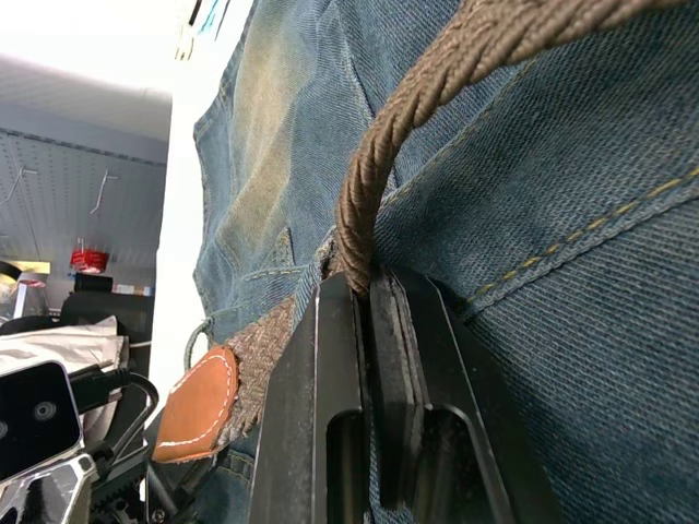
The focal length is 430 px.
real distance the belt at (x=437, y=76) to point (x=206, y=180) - 0.34 metres
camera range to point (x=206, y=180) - 0.38 metres
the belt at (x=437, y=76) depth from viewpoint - 0.06 metres
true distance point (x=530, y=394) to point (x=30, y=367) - 0.19 metres
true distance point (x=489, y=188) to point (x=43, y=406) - 0.19 metres
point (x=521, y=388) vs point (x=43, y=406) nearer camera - point (x=521, y=388)
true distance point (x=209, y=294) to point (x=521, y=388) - 0.28 metres
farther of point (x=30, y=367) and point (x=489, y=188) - point (x=30, y=367)
